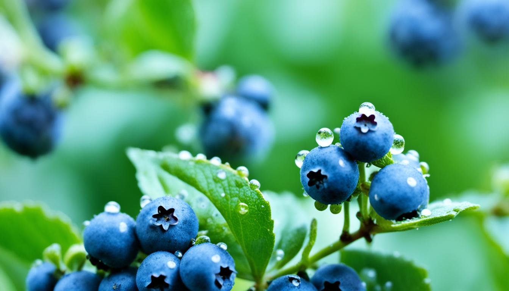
(1) Please work out how wide the blueberry cluster located at (352,155) is. (in cm)
Solution: 2.8 cm
(2) Tell me the actual length of the green leaf located at (219,196). (in cm)
Solution: 3.9 cm
(3) How far off is the green leaf located at (219,196) from whoever took this picture in cm?
Solution: 19.2 cm
